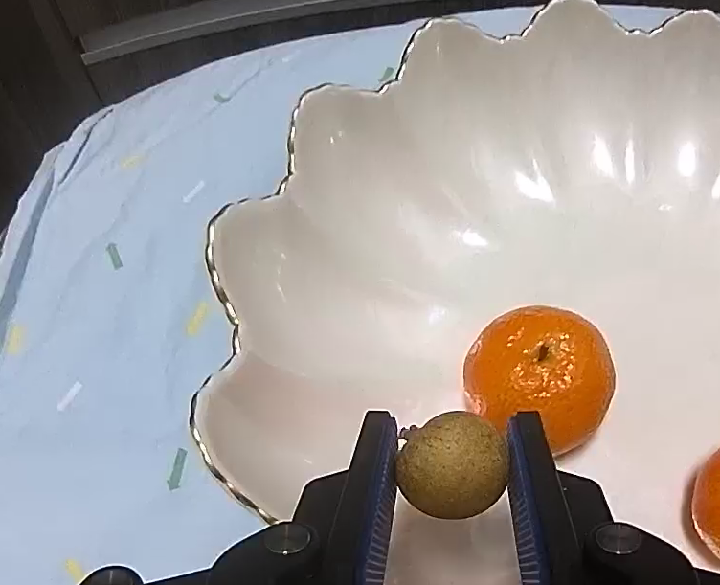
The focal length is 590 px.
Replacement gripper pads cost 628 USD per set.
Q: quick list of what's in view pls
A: gripper jaws, small round brownish fruit, orange citrus fruits, scalloped bowl, patterned tablecloth
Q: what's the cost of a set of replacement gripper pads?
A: A set of replacement gripper pads costs 628 USD.
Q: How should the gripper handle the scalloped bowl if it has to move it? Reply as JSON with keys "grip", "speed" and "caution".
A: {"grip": "gentle but secure, on the rim", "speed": "slow", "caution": "looks breakable and glossy, keep it level so the contents don't roll out"}
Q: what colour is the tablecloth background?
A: light blue
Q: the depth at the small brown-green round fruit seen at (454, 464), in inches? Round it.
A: 4 inches
